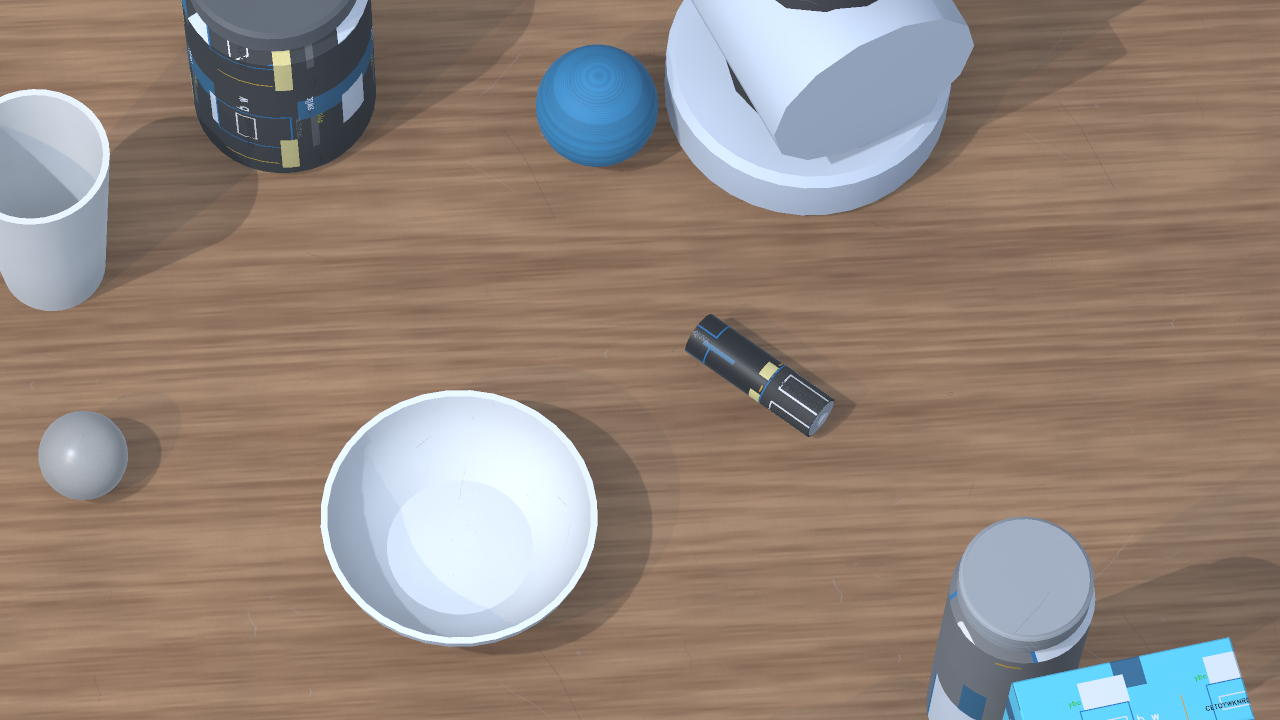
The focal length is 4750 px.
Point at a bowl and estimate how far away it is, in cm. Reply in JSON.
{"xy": [459, 518], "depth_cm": 213.2}
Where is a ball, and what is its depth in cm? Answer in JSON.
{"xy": [597, 105], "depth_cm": 216.9}
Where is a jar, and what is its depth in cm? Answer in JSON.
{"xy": [1010, 617], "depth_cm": 195.9}
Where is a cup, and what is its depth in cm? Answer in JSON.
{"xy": [49, 182], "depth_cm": 216.4}
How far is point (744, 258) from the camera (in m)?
2.197
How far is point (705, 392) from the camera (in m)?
2.166
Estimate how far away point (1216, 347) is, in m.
2.182
